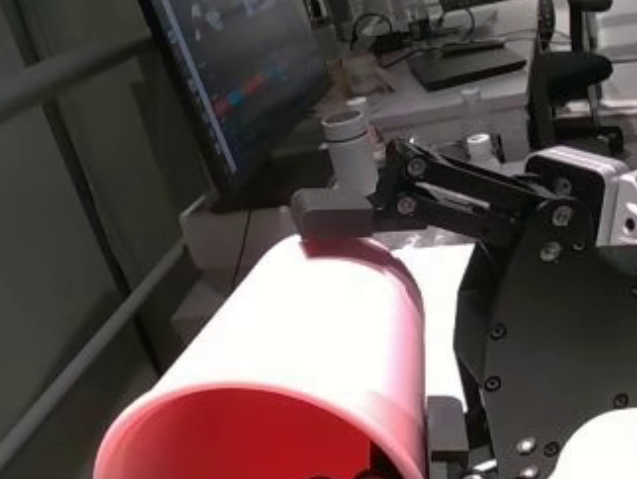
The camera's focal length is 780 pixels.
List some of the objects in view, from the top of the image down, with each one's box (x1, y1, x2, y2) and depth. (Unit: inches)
1. white desk: [368, 38, 532, 160], 60.5 in
2. black laptop: [410, 48, 526, 91], 68.9 in
3. white bottle: [320, 109, 378, 196], 45.0 in
4. white bottle: [465, 133, 502, 172], 42.4 in

